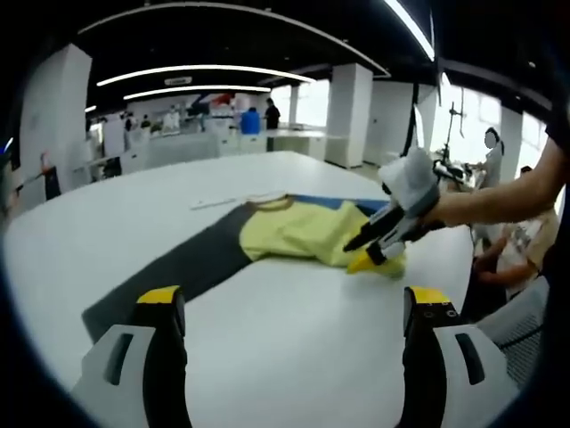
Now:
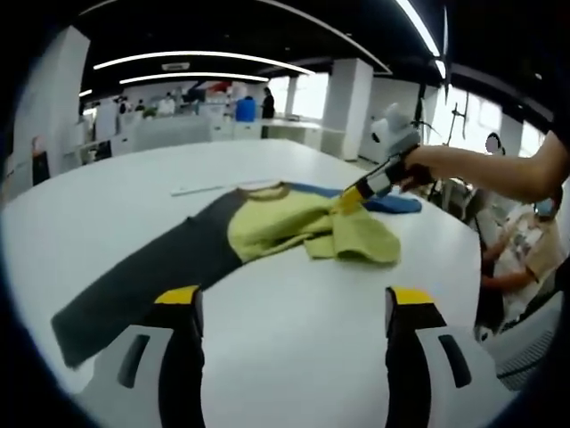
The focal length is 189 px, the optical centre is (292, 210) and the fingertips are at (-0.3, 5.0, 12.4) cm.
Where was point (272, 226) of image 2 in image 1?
[280, 234]
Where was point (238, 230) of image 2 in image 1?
[249, 238]
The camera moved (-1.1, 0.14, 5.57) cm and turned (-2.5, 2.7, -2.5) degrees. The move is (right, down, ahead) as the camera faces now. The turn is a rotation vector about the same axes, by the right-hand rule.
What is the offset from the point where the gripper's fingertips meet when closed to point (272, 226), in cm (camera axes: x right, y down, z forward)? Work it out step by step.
Match in image 1: (280, 234)
Lens distortion: small
Corrected for the turn = (280, 234) rotated by (2.5, -2.7, 2.5) degrees = (270, 225)
Shift in x = 270 − 272 = -2 px, too small to triangulate
Depth by eye ≈ 28.6 cm
Right of the camera = (x − centre x) × depth / focal length = (272 − 292) × 28.6 / 189 = -3.0 cm
Down from the camera = (y − centre y) × depth / focal length = (226 − 210) × 28.6 / 189 = 2.4 cm
From the fingertips = (right, down, depth) − fingertips = (-3.0, 2.4, 28.6) − (-0.3, 5.0, 12.4) = (-2.7, -2.6, 16.2) cm
Between the fingers? no
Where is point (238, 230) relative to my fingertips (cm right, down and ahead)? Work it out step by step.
Match in image 1: (249, 238)
Lens distortion: small
Corrected for the turn = (249, 238) rotated by (2.5, -2.7, 2.5) degrees = (239, 228)
Shift in y = 228 − 230 = -2 px, too small to triangulate
Depth by eye ≈ 30.0 cm
Right of the camera ≈ -8.9 cm
Down from the camera ≈ 3.3 cm
From the fingertips = (right, down, depth) − fingertips = (-8.9, 3.3, 30.0) − (-0.3, 5.0, 12.4) = (-8.6, -1.7, 17.6) cm
Between the fingers? no
